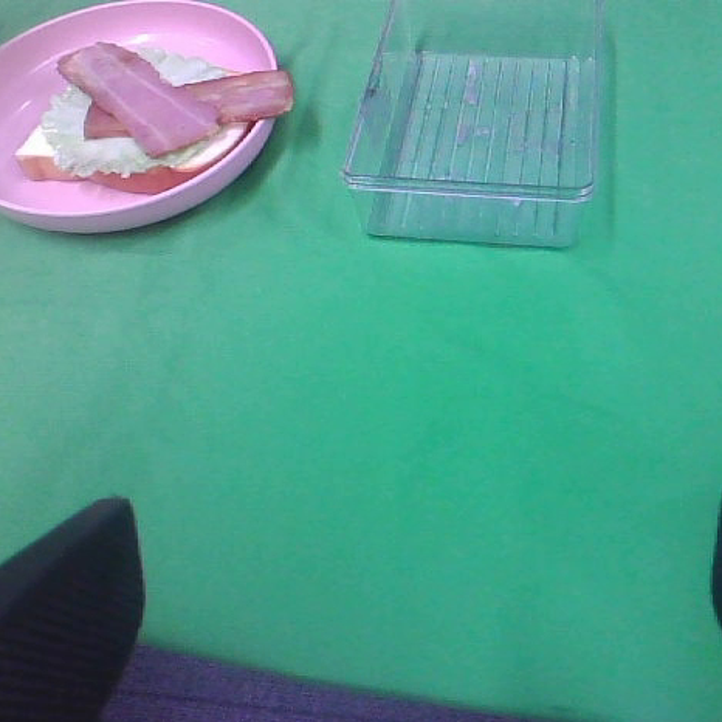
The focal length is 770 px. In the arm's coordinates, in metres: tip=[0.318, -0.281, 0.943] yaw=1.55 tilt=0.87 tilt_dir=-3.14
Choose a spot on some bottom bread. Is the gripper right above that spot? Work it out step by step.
Bottom bread: at (34, 157)
Going straight down, the gripper lands at: (423, 683)
Offset right in the image ≈ -0.221 m
Offset up in the image ≈ 0.283 m
Image right, in the arm's axes = (cos(yaw), sin(yaw)) = (cos(1.55), sin(1.55)) = (0.021, 1.000)
Image up, in the arm's axes = (-sin(yaw), cos(yaw)) = (-1.000, 0.021)
Move = offset right × image right + offset up × image up = -0.221 × (0.021, 1.000) + 0.283 × (-1.000, 0.021) = (-0.288, -0.215) m
New position = tip + move = (0.318, -0.281) + (-0.288, -0.215) = (0.030, -0.496) m
Length of the move = √((-0.288)² + (-0.215)²) = 0.359 m
Lined up (within 0.02 m)? 0.359 ≥ 0.02, so no
